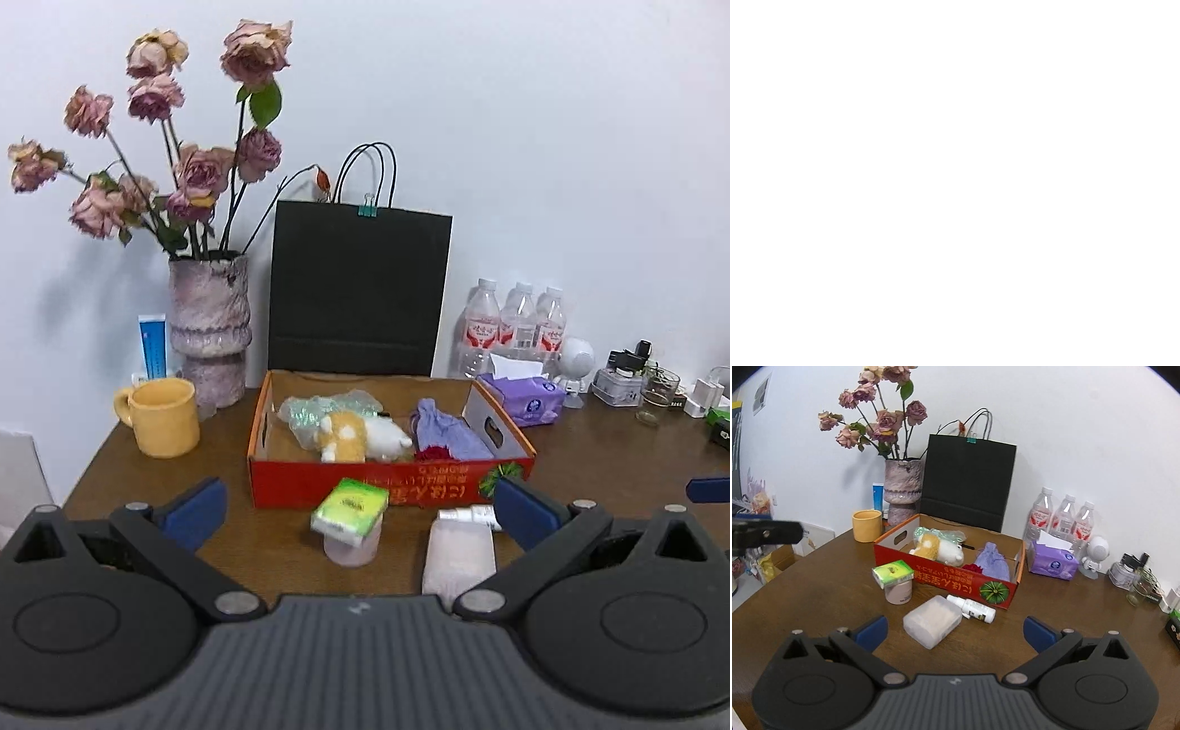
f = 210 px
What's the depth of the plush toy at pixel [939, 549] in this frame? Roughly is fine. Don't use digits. four hundred ninety-six millimetres
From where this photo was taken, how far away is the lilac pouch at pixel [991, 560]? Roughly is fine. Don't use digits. five hundred forty millimetres
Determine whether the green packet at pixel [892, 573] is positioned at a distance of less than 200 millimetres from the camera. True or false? false
